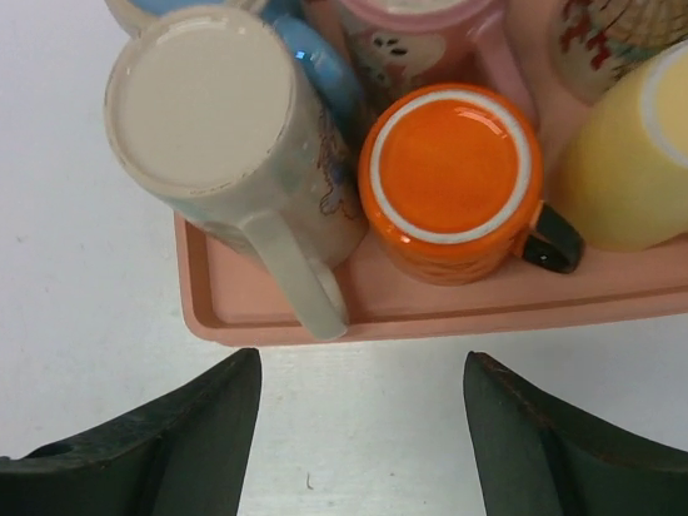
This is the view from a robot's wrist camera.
Question: The orange cup located at x=450, y=175 should sit in the middle of the final image. Adding canvas is not allowed, only trimming: which side, right or left?
(1) left
(2) right
Answer: 1

Question: If this shot were displayed unmirrored, unlike a selfie preview, is the orange cup located at x=450, y=175 on the right or left of the yellow mug located at x=676, y=143?
(1) right
(2) left
Answer: 2

Question: To push the yellow mug located at x=676, y=143 away from the gripper, which side of it should your hand go on, right or left, as seen from the camera?
(1) left
(2) right
Answer: 1

